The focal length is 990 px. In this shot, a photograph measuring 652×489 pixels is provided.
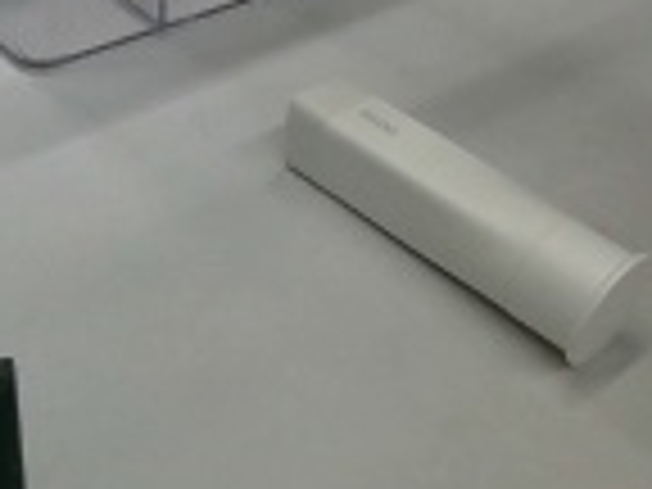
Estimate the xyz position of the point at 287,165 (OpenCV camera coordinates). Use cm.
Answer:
(-1.0, -1.9, 25.0)

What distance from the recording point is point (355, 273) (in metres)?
0.22

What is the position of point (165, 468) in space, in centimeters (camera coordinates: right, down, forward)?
(-3.0, 4.1, 17.6)

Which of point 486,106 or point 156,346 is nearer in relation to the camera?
point 156,346

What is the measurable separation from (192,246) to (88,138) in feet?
0.15

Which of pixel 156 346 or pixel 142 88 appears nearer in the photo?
pixel 156 346

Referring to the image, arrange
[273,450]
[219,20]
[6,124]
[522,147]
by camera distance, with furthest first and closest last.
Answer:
[219,20], [522,147], [6,124], [273,450]

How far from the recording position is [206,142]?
25.3 cm

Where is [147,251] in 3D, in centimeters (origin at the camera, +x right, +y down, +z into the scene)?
(-4.0, 0.2, 21.9)

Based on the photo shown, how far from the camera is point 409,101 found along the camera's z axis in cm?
28.0

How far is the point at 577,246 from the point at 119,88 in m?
0.13

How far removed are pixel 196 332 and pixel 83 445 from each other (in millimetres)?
36

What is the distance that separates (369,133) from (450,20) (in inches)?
4.07

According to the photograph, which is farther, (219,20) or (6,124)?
(219,20)

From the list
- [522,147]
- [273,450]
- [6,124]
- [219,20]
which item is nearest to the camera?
[273,450]

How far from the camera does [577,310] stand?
20.0cm

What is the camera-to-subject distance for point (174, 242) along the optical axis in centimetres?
22.3

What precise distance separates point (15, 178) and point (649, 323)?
0.15 m

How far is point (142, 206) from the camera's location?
0.23 metres

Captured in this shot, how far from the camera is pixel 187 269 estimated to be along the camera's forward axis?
217 millimetres

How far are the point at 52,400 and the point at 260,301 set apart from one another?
0.05 m

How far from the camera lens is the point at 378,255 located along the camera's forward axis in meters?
0.23

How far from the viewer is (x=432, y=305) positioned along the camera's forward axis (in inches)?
8.63
